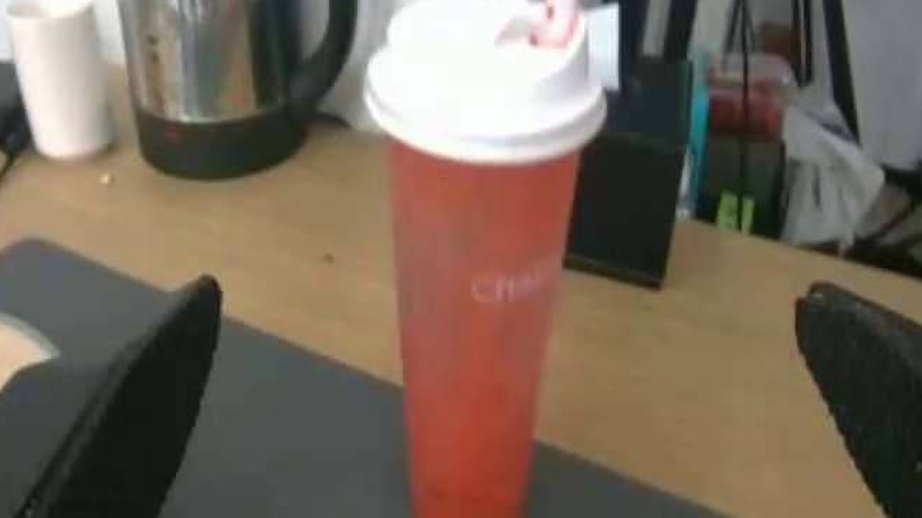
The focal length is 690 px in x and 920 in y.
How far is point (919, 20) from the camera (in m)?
2.310
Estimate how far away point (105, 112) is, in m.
0.614
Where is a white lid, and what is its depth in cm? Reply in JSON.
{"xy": [460, 87], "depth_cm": 23.6}
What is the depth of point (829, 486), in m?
0.385
